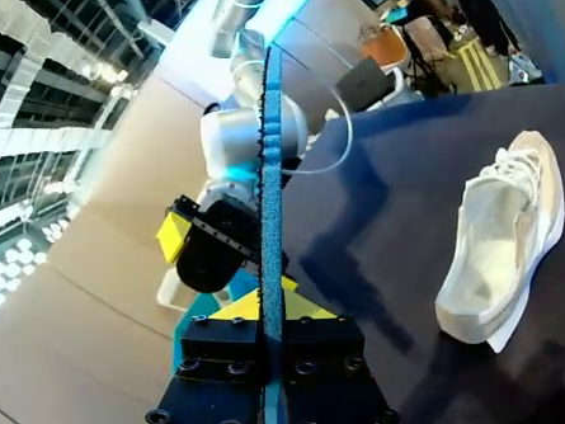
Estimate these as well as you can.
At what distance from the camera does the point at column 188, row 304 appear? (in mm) Roughly 2387 millimetres.
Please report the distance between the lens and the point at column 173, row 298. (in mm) Depth: 2297 millimetres.
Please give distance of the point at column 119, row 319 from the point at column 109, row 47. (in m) They're about 5.751 metres apart.
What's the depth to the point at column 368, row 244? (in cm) It's about 51.5 centimetres away.
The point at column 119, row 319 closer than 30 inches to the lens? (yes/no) no
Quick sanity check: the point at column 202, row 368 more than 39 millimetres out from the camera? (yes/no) yes
